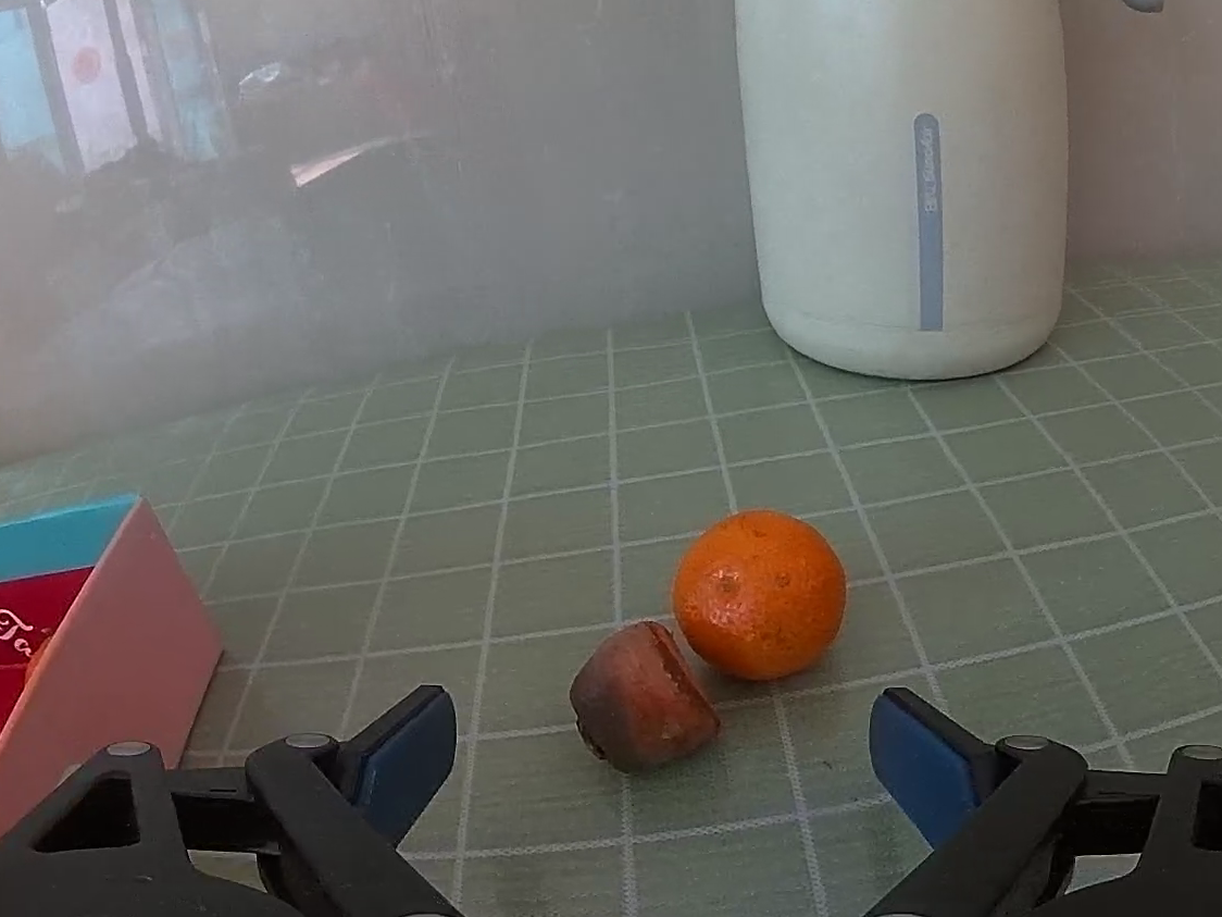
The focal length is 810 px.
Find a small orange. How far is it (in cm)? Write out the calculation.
Pixel: (758, 595)
Opposite edges: (701, 655), (821, 535)
Apparent size = sqrt((821 - 701)^2 + (655 - 535)^2) = 170 px
True size ≈ 3.8 cm
Distance = focal length * true size / apparent size = 810 * 3.8 / 170 = 18.1 cm
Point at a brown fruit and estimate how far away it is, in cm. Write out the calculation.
Pixel: (643, 713)
Opposite edges: (602, 643), (670, 761)
Apparent size = sqrt((670 - 602)^2 + (761 - 643)^2) = 136 px
True size ≈ 2.9 cm
Distance = focal length * true size / apparent size = 810 * 2.9 / 136 = 17.3 cm
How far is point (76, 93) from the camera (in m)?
0.314
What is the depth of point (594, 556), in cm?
24.2
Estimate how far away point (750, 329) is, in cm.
35.9
